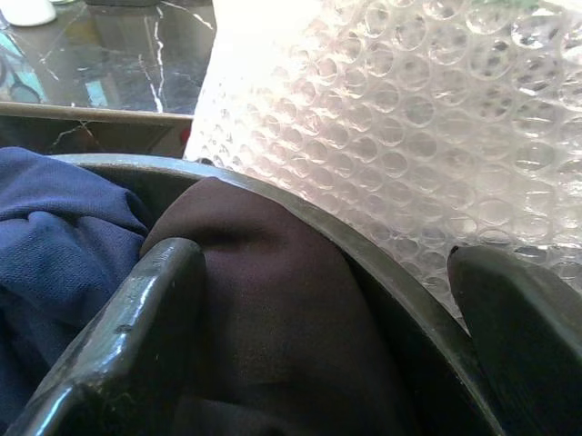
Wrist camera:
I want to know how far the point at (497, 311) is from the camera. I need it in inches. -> Around 3.0 inches.
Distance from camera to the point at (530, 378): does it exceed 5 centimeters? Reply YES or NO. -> YES.
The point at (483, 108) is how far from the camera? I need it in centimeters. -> Around 9.7 centimeters.
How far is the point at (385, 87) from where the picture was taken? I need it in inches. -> Around 4.2 inches.
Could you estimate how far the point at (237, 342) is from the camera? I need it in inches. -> Around 3.5 inches.
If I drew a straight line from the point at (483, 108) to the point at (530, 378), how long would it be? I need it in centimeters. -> Around 6.6 centimeters.
